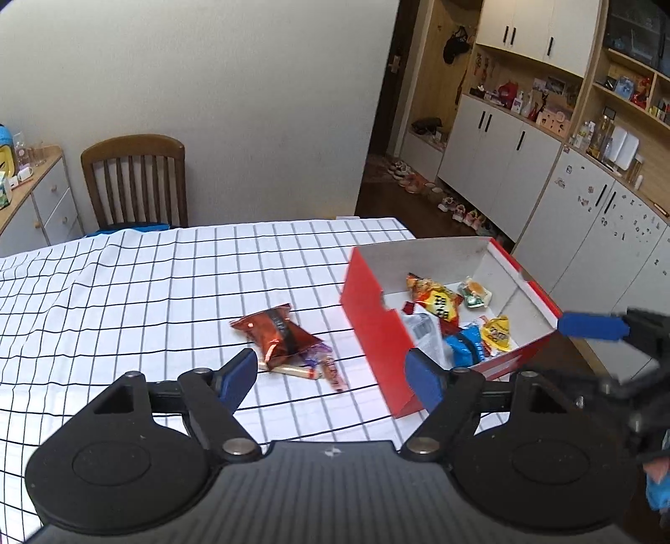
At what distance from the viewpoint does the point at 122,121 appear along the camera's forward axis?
0.83m

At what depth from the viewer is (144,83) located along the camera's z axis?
777 millimetres

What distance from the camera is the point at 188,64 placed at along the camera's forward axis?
799 millimetres

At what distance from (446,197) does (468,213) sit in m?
0.25

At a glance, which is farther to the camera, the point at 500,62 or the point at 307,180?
the point at 500,62

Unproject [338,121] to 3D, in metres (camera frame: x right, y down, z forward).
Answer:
(0.027, -0.642, 1.160)

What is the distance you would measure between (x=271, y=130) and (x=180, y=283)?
0.86 meters

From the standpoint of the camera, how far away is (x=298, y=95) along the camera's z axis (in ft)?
3.39

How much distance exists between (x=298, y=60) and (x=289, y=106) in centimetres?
18.7

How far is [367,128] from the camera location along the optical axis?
1.23 metres

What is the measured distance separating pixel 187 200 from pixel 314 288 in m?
0.93

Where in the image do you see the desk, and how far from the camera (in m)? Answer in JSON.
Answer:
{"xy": [124, 293], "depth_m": 0.420}

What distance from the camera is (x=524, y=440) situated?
0.05 m

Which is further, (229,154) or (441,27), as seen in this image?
(441,27)

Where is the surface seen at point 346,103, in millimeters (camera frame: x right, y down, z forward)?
(60, -704, 1119)

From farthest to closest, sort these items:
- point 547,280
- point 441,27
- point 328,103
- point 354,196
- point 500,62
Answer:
point 441,27 > point 500,62 > point 547,280 > point 354,196 > point 328,103

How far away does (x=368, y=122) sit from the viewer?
3.964 feet

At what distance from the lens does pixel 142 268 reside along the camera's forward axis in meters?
0.46
